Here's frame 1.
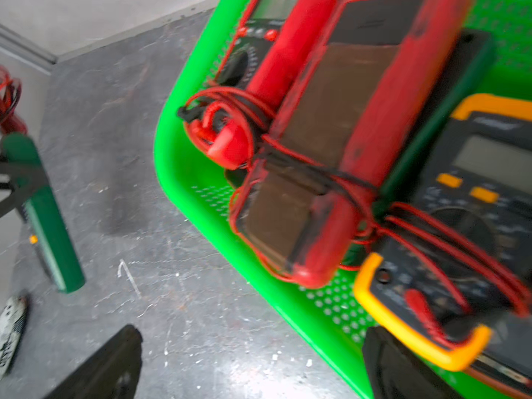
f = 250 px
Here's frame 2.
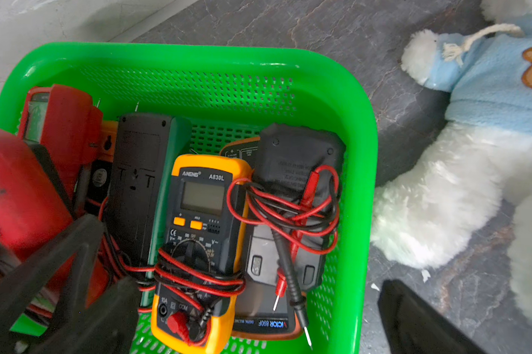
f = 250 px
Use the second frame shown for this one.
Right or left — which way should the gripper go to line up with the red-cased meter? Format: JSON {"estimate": "left"}
